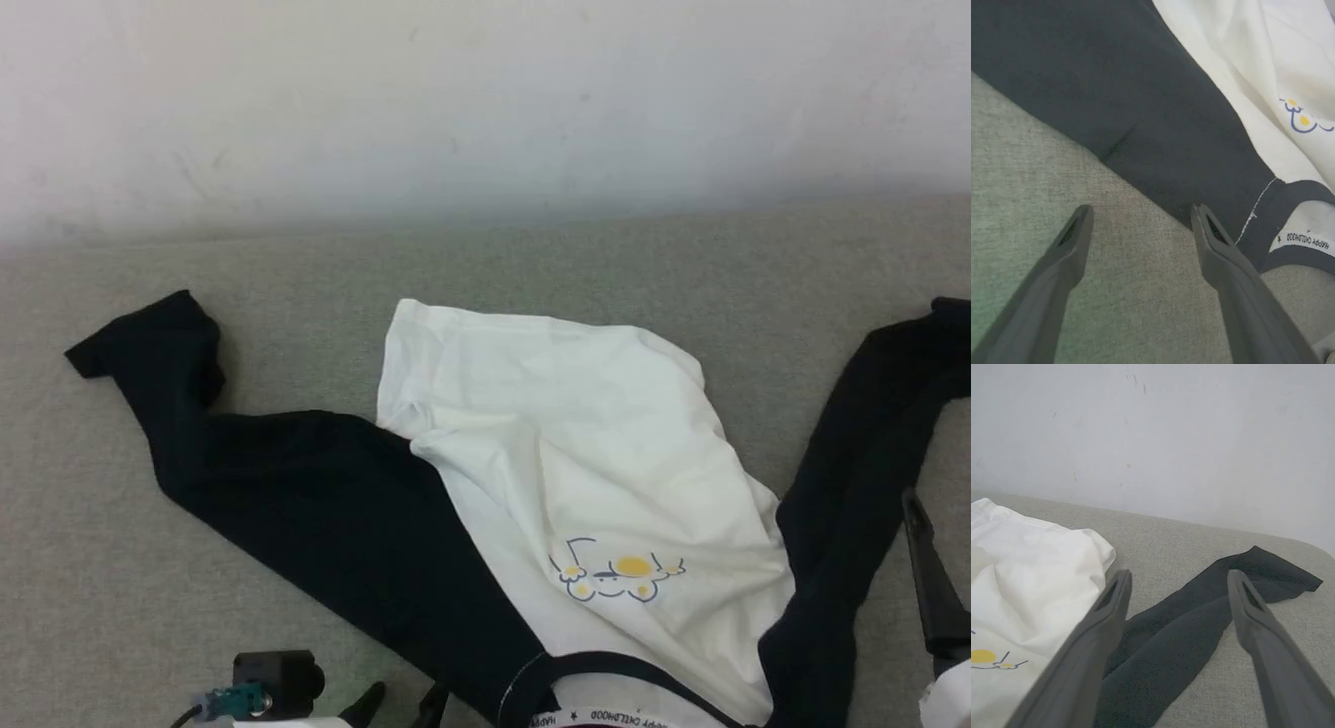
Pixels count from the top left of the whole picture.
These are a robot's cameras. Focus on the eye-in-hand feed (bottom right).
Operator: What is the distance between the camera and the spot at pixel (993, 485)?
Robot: approx. 64.9 centimetres
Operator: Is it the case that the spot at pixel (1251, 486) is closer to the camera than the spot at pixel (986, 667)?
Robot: no
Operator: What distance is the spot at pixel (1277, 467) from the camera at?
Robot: approx. 51.8 centimetres
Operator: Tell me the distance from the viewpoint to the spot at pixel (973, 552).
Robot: approx. 29.1 centimetres
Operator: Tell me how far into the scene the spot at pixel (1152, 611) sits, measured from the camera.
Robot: approx. 26.1 centimetres
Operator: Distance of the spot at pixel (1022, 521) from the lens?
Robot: approx. 39.2 centimetres
